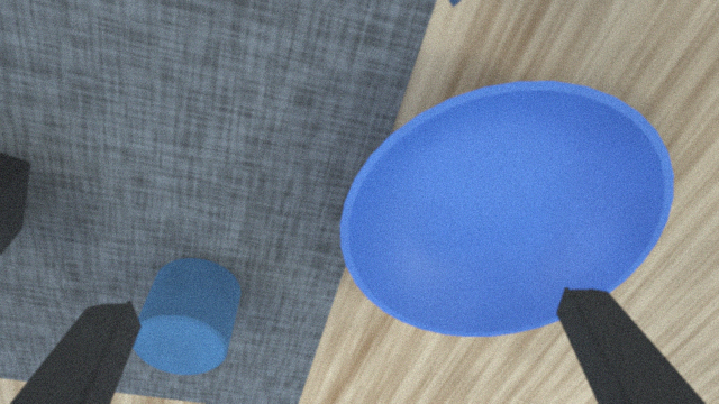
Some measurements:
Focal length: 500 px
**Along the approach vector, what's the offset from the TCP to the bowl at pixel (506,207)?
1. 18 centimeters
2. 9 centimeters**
2

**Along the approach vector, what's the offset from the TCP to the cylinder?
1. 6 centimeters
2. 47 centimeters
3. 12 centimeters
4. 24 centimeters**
1

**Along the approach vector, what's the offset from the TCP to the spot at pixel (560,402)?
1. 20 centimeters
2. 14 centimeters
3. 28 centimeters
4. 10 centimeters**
4

